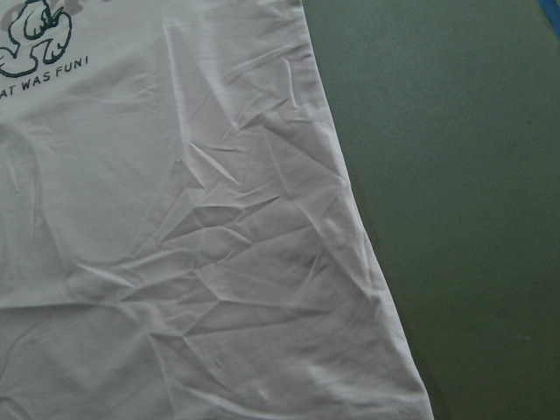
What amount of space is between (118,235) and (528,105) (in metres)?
0.285

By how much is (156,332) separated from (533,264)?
0.228 metres

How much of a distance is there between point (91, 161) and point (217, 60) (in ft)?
0.413

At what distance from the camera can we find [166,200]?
0.288 m

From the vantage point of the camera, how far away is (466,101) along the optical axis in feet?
0.857

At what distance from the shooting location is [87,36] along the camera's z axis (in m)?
0.360

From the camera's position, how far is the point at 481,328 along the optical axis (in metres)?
0.219

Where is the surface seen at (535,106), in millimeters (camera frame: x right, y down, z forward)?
(158, -63, 250)

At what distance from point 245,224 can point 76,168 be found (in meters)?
0.150

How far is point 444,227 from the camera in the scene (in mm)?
240

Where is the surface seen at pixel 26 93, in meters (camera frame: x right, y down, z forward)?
(-0.224, -0.102, 0.355)

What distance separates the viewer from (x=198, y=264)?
26.8 centimetres

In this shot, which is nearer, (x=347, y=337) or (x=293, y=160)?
(x=347, y=337)

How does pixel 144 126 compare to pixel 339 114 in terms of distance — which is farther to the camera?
pixel 144 126

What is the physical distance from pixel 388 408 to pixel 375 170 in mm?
139

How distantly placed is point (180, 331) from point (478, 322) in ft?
0.576

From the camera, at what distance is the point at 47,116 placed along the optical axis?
0.340 meters

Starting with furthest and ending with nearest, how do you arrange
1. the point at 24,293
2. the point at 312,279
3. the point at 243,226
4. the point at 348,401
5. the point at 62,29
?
the point at 62,29
the point at 24,293
the point at 243,226
the point at 312,279
the point at 348,401

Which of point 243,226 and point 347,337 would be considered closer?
point 347,337

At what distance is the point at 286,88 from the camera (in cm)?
29.4

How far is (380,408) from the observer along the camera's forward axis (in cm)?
21.7

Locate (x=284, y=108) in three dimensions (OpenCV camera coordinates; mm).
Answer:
(3, -71, 289)

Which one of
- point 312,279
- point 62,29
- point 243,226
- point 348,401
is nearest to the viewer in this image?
point 348,401
